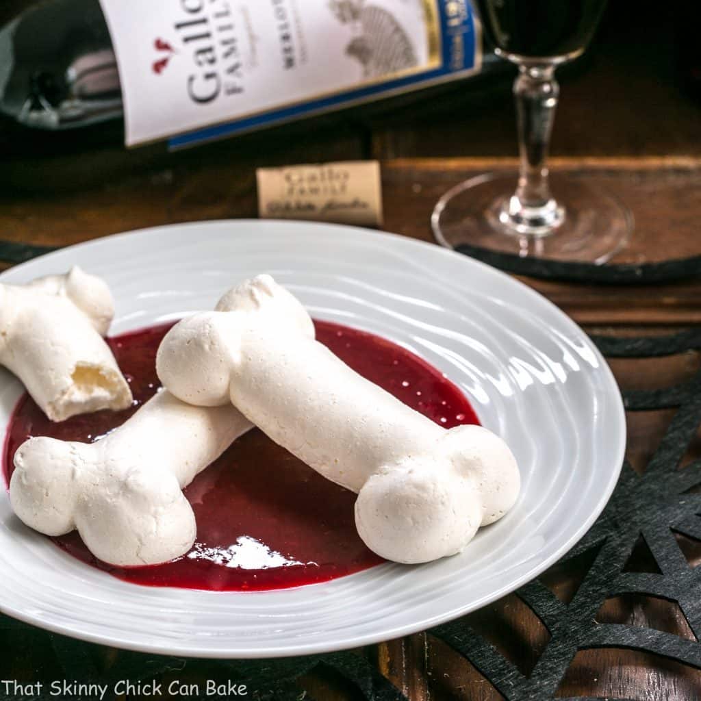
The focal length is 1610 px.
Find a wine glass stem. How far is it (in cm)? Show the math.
Location: (534, 154)
Edges: (530, 234), (537, 64)
Span in pixels = √((537 - 530)² + (234 - 64)²) = 170 px
Actual span ≈ 5.8 cm
Depth = focal length × actual span / span in pixels = 1610 × 5.8 / 170 = 54.9 cm
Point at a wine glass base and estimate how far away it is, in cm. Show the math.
Location: (558, 243)
Edges: (434, 212), (632, 229)
Span in pixels = √((632 - 434)² + (229 - 212)²) = 199 px
Actual span ≈ 6.9 cm
Depth = focal length × actual span / span in pixels = 1610 × 6.9 / 199 = 55.8 cm
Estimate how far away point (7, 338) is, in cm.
44.5
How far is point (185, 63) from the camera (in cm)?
54.6
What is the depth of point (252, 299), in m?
0.432
